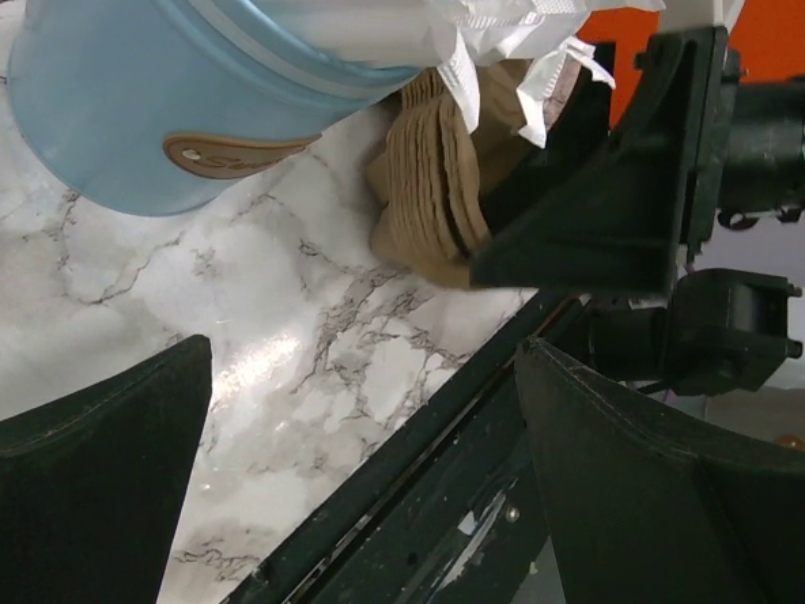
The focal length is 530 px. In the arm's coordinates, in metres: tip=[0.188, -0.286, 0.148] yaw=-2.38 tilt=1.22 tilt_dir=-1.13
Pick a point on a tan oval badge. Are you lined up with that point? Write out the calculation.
Tan oval badge: at (208, 155)
Spot straight below the gripper: (185, 374)
Gap right in the image ≈ -0.031 m, after correcting for the viewing angle (in raw pixels, the point is right of the landing spot)
Gap up in the image ≈ 0.066 m
Image right, in the arm's axes = (cos(yaw), sin(yaw)) = (cos(-2.38), sin(-2.38)) = (-0.724, -0.690)
Image up, in the arm's axes = (-sin(yaw), cos(yaw)) = (0.690, -0.724)
Move = gap right · image right + gap up · image up = -0.031 · (-0.724, -0.690) + 0.066 · (0.690, -0.724) = (0.068, -0.026) m
Target = tip + move = (0.188, -0.286) + (0.068, -0.026) = (0.256, -0.312) m
Length of the move = √(0.068² + (-0.026)²) = 0.073 m
Lined up (within 0.02 m)? 0.073 ≥ 0.02, so no
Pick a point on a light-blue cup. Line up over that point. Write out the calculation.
Light-blue cup: at (157, 87)
Spot straight below the gripper: (185, 374)
Gap right in the image ≈ -0.055 m
Gap up in the image ≈ 0.073 m
Image right, in the arm's axes = (cos(yaw), sin(yaw)) = (cos(-2.38), sin(-2.38)) = (-0.724, -0.690)
Image up, in the arm's axes = (-sin(yaw), cos(yaw)) = (0.690, -0.724)
Move = gap right · image right + gap up · image up = -0.055 · (-0.724, -0.690) + 0.073 · (0.690, -0.724) = (0.090, -0.015) m
Target = tip + move = (0.188, -0.286) + (0.090, -0.015) = (0.278, -0.301) m
Length of the move = √(0.090² + (-0.015)²) = 0.091 m
Already lined up (within 0.02 m)? 0.091 ≥ 0.02, so no
